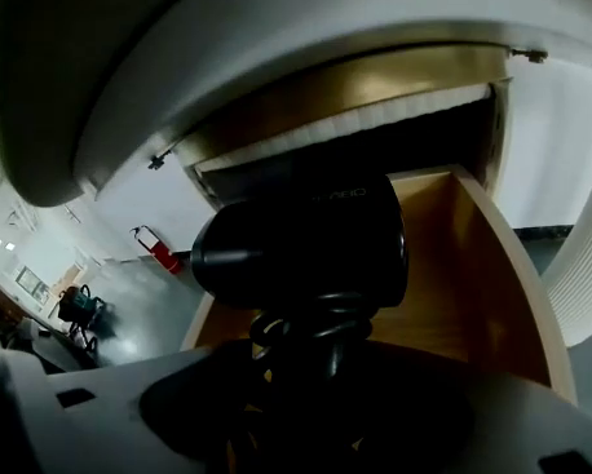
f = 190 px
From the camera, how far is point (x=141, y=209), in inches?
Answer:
45.1 inches
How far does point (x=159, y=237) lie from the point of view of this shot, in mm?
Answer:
1317 millimeters
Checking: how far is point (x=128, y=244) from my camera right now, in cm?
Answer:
168.7 centimeters
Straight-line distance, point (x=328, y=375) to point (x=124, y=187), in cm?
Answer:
153.8 centimeters
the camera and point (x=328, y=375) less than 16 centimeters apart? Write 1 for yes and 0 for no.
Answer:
1
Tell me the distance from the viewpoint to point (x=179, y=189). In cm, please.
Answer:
91.5 centimeters
